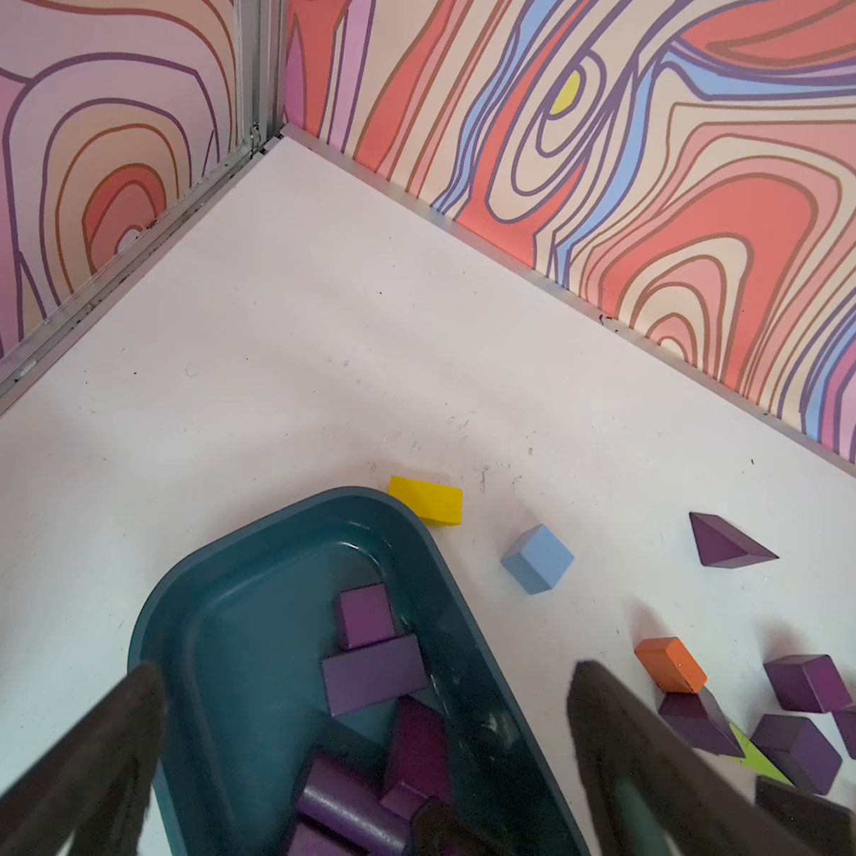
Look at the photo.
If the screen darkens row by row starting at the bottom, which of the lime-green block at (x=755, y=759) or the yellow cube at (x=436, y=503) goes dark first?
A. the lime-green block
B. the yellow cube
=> A.
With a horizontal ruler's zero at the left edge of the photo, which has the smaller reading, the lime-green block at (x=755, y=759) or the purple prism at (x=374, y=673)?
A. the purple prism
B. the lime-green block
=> A.
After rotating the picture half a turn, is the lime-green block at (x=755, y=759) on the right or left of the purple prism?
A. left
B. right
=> A.
